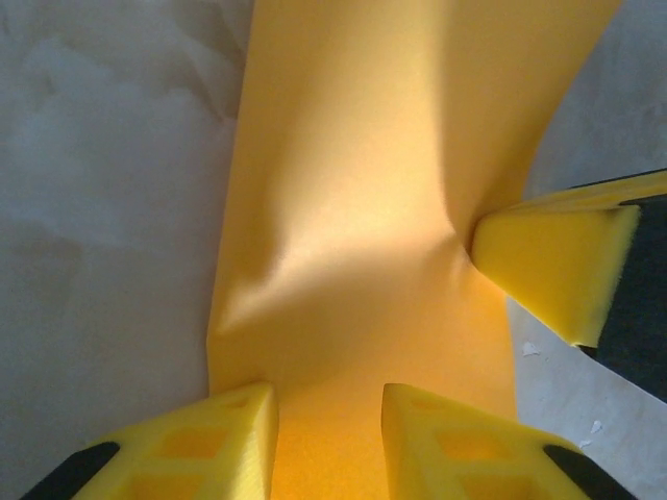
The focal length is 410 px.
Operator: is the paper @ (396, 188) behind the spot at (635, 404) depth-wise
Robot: No.
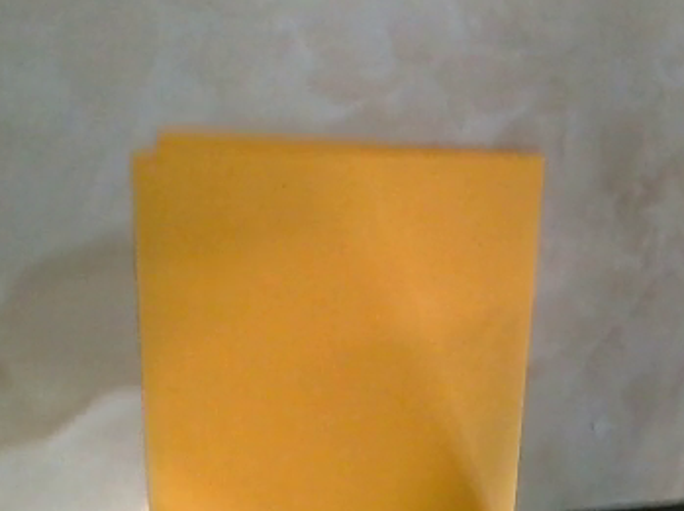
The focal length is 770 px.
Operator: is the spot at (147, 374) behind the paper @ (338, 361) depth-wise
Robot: No.
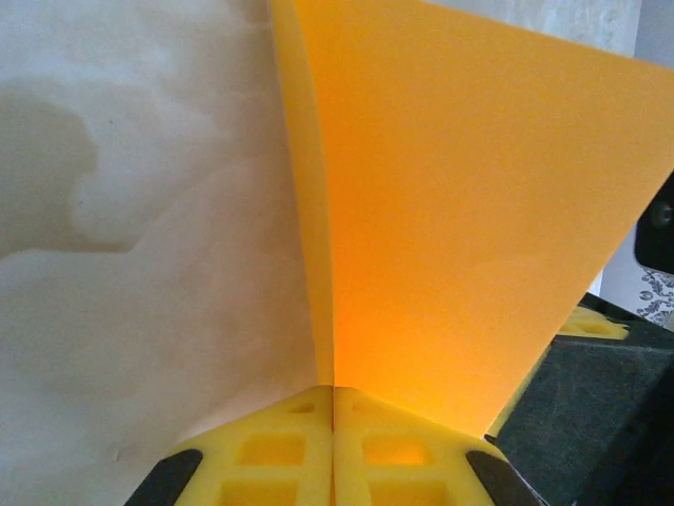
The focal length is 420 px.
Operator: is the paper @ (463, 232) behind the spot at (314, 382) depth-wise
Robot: No.
